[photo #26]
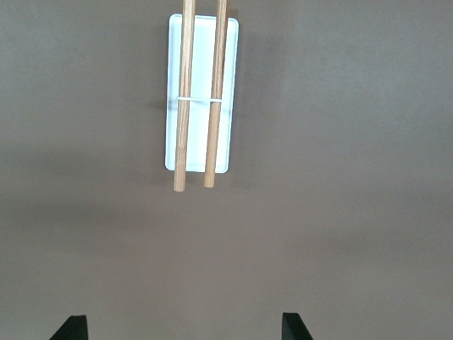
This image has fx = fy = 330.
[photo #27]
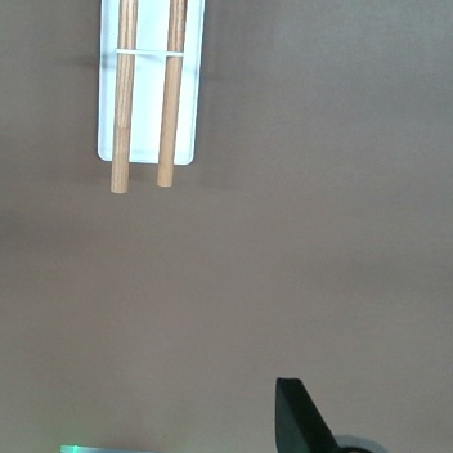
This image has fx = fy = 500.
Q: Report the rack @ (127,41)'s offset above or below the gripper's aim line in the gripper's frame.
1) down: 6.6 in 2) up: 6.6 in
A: 2
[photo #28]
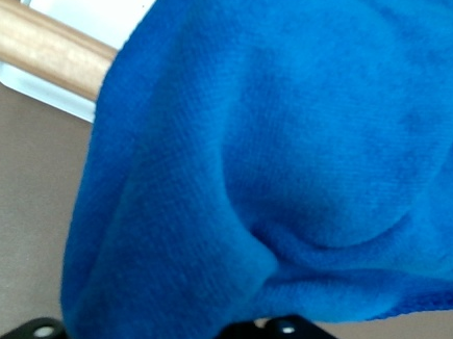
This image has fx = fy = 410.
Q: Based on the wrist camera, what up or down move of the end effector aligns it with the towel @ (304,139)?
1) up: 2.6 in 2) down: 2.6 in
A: 1
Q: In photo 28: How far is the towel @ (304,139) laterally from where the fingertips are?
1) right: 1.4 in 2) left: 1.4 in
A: 1
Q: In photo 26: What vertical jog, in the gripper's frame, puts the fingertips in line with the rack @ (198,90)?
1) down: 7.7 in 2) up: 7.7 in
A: 2
